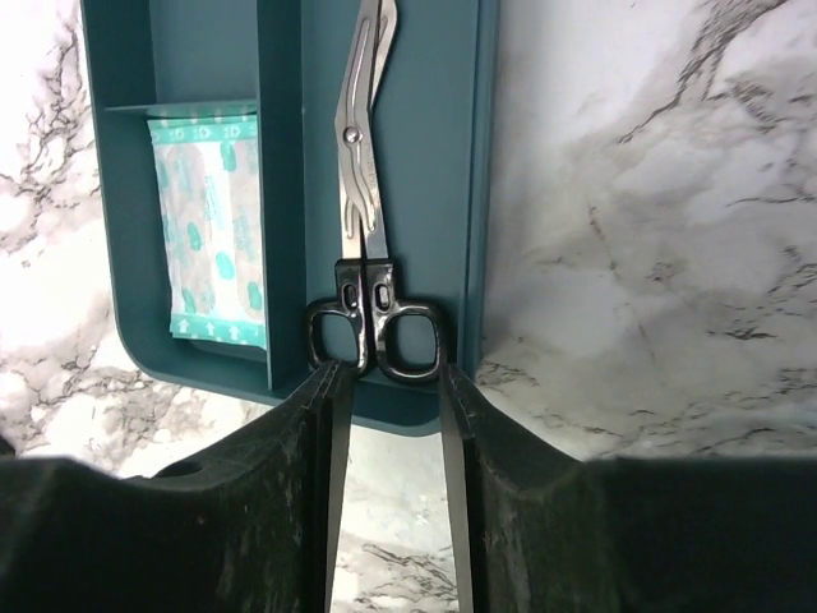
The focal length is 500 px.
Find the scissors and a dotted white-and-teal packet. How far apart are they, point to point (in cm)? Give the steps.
Scissors: at (367, 300), depth ≈ 18.7 cm
Dotted white-and-teal packet: at (206, 156), depth ≈ 20.2 cm
Gap in the image plane ≈ 8.9 cm
Depth gap = 20.2 - 18.7 = 1.5 cm
Distance = √(gap in the image plane² + depth gap²) = √(8.9² + 1.5²) = 9.0 cm
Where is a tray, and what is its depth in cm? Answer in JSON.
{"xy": [166, 58], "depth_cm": 20.4}
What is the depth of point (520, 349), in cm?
17.4
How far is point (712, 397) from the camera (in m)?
0.154
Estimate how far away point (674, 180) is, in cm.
14.6
